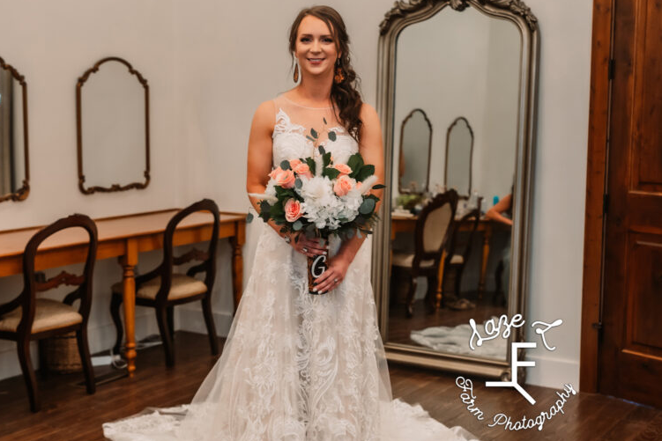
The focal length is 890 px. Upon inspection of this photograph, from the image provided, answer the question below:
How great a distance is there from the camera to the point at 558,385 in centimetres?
506

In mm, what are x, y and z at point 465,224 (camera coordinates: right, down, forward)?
(783, 27, 5217)

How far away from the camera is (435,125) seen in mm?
5273

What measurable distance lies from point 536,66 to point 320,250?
2.26 m

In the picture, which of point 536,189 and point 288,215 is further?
point 536,189

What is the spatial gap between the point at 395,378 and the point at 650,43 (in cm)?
229

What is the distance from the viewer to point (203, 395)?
3.81 metres

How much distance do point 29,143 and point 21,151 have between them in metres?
0.09

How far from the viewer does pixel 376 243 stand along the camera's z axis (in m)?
5.59

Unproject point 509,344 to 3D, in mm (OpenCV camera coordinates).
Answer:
(1031, 718, 5169)

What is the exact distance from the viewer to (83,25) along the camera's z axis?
5.57 metres

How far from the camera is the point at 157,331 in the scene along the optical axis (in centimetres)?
623

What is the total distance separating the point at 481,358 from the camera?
522 cm

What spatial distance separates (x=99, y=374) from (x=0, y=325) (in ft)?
2.90

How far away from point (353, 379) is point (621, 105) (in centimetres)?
230

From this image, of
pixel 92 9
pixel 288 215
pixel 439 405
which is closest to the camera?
pixel 288 215

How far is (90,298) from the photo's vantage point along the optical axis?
4.88 metres

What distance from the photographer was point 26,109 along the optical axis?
5185 millimetres

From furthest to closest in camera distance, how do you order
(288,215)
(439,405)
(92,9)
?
1. (92,9)
2. (439,405)
3. (288,215)

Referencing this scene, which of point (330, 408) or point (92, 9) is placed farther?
point (92, 9)

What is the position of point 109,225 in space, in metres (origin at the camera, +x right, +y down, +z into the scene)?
(-1.39, 0.03, 5.55)

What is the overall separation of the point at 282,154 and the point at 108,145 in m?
2.69

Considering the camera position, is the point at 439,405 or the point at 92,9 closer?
the point at 439,405
